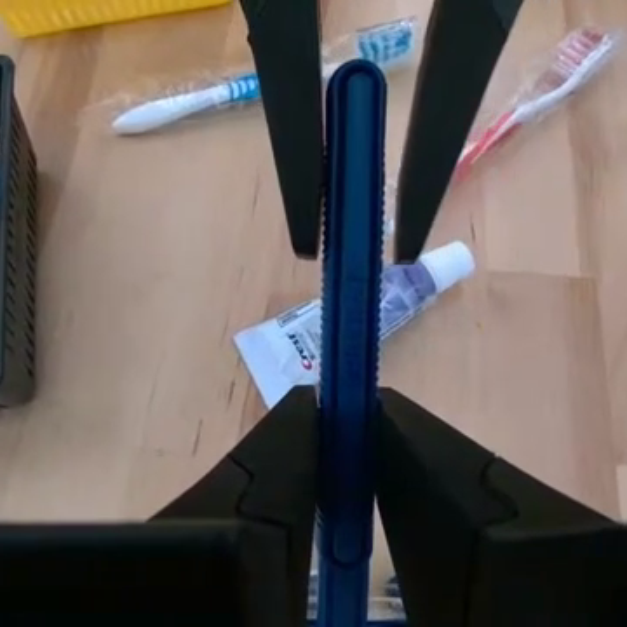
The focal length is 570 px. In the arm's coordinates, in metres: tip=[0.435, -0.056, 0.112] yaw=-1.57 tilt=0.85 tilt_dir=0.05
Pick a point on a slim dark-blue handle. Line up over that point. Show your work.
Slim dark-blue handle: pixel (354, 208)
Going straight down, the gripper lands at: (346, 416)
Offset right in the image ≈ 0.002 m
Offset up in the image ≈ 0.024 m
Image right, in the arm's axes = (cos(yaw), sin(yaw)) = (cos(-1.57), sin(-1.57)) = (0.001, -1.000)
Image up, in the arm's axes = (-sin(yaw), cos(yaw)) = (1.000, 0.001)
Move = offset right · image right + offset up · image up = 0.002 · (0.001, -1.000) + 0.024 · (1.000, 0.001) = (0.024, -0.002) m
Goal = tip + move = (0.435, -0.056) + (0.024, -0.002) = (0.459, -0.058) m
Distance to move = √(0.024² + (-0.002)²) = 0.024 m
Already lined up (within 0.02 m)? 0.024 ≥ 0.02, so no
